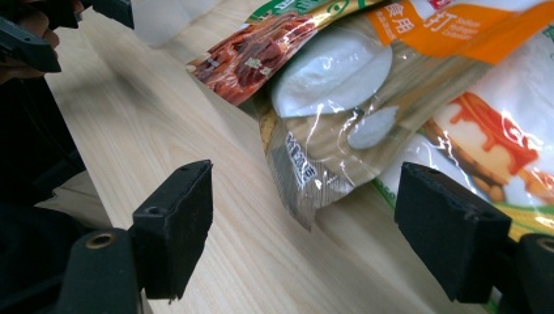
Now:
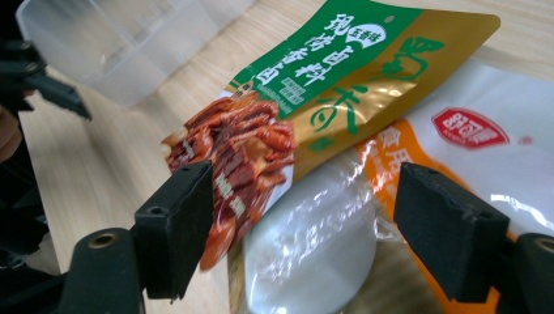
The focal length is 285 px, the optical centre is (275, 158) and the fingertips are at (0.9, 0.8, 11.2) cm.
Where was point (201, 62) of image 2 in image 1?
[221, 10]
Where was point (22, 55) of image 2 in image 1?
out of view
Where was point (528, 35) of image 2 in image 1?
out of view
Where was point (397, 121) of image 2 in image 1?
[400, 1]
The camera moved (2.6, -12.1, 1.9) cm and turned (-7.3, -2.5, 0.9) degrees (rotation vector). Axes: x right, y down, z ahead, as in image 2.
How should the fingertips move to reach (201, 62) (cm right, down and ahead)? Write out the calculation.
In image 1: (221, 10)
Lens distortion: small
Corrected for the turn = (221, 10) rotated by (7.3, 2.5, -0.9) degrees = (227, -37)
Disparity in y = -37 - 62 = -99 px
Pixels from centre = -37 - 158 = -195 px
Depth = (focal length · move down - pixels from centre · move ahead) / disparity = (285 · (-12.1) - (-195) · 1.9) / (-99) = (-3448.5 - (-370.5)) / (-99) = -3078 / (-99) = 31.1 cm
Right of the camera = (x - centre x) · depth / focal length = (201 - 275) · 31.1 / 285 = -8.1 cm
Down from the camera = (y - centre y) · depth / focal length = (62 - 158) · 31.1 / 285 = -10.5 cm
From the fingertips = (right, down, depth) - fingertips = (-8.1, -10.5, 31.1) - (0.9, 0.8, 11.2) = (-9.0, -11.3, 19.9) cm
Between the fingers? no
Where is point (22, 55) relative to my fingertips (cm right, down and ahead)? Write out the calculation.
In image 1: out of view, so can't triangulate
Depth by eye ≈ 20.9 cm
Right of the camera ≈ -18.8 cm
Down from the camera ≈ -7.6 cm
From the fingertips = (right, down, depth) - fingertips = (-18.8, -7.6, 20.9) - (0.9, 0.8, 11.2) = (-19.7, -8.4, 9.7) cm
Between the fingers? no
